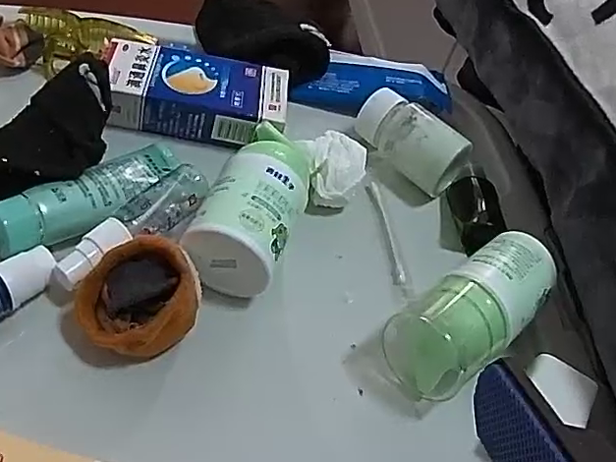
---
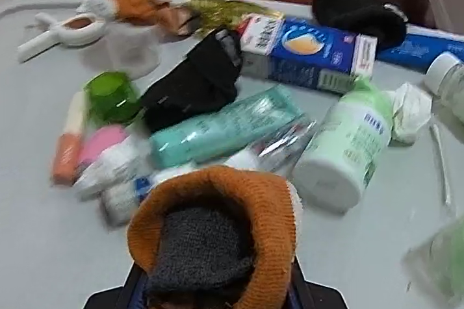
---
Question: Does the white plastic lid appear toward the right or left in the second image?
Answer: right

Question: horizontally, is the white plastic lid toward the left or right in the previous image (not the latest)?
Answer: left

